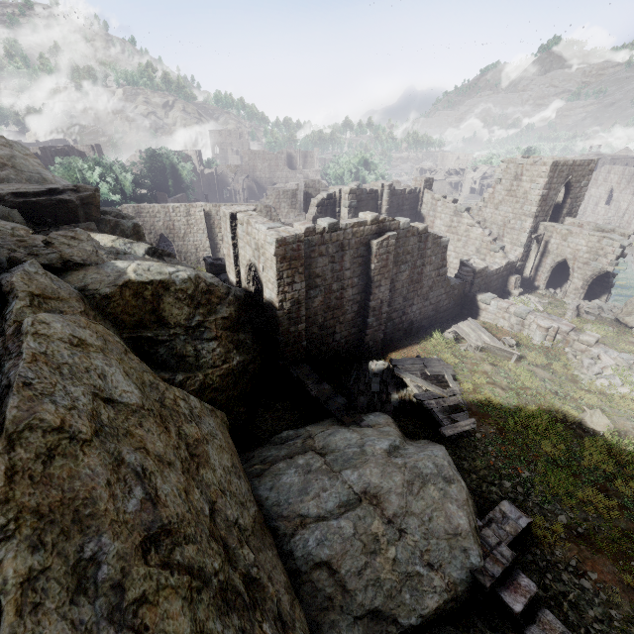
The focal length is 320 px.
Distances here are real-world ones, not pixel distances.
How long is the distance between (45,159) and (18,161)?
36262 millimetres

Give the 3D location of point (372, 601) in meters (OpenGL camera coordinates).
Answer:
(1.26, -6.43, -7.16)

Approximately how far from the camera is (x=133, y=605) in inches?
141

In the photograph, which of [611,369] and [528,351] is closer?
[611,369]

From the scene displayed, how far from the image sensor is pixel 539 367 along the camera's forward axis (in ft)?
53.9

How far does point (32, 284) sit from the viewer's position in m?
6.84

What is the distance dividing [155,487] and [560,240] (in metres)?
31.0

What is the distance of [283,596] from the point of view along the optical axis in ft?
20.4

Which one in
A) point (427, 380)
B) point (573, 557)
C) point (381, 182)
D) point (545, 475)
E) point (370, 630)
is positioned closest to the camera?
point (370, 630)

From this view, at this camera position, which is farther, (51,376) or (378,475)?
(378,475)

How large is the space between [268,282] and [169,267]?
152 inches

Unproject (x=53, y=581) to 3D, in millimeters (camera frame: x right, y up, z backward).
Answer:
(-2624, -2633, -3162)

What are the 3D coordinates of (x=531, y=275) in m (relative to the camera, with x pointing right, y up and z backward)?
(18.14, 3.48, -26.81)

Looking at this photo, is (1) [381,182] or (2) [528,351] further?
(1) [381,182]

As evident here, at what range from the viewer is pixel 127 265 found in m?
9.77

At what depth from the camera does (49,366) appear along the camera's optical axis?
15.6 feet

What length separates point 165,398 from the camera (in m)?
7.11

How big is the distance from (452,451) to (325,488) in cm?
563

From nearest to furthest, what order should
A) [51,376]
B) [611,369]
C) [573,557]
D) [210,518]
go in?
[51,376], [210,518], [573,557], [611,369]

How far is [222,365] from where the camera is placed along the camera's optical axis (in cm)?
1043

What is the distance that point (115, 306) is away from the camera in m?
8.66

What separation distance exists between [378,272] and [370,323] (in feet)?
9.01

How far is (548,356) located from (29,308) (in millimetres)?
21446
